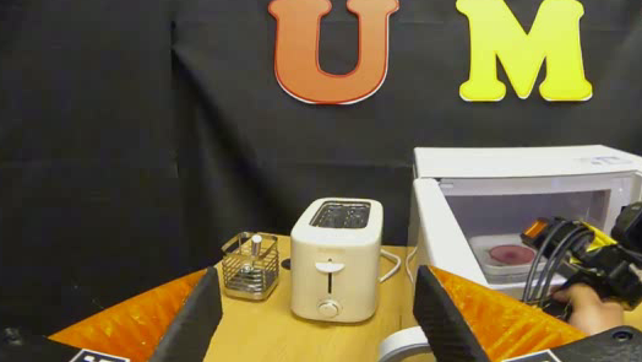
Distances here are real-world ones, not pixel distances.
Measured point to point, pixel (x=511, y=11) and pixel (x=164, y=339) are 94.6 centimetres apart.
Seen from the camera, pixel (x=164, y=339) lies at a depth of 10.2 centimetres.
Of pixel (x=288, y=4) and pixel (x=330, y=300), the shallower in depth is pixel (x=330, y=300).
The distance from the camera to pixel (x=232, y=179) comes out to 94.1 centimetres.
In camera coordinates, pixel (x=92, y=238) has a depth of 71.8 centimetres.
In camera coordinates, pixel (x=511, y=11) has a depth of 74.9 centimetres.
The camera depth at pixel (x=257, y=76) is 85.7 centimetres.
